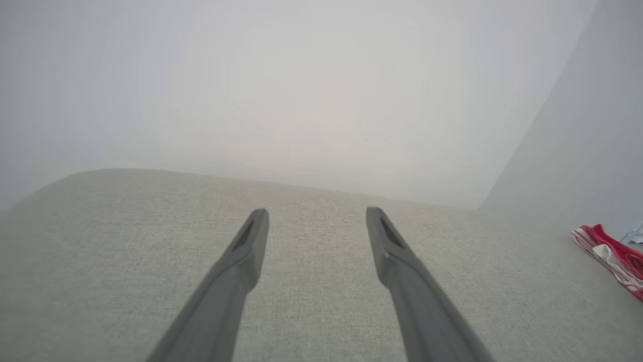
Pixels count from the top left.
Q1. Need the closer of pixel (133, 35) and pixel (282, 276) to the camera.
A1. pixel (282, 276)

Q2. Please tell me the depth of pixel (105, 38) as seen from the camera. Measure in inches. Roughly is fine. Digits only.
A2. 15

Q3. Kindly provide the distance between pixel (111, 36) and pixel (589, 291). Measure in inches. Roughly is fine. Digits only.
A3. 31

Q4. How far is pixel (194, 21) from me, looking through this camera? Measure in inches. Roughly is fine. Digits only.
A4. 16

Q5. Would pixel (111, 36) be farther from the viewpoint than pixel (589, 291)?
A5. yep

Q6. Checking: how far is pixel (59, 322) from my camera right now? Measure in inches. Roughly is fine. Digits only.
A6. 7

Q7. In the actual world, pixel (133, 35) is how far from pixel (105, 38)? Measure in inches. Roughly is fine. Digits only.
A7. 2

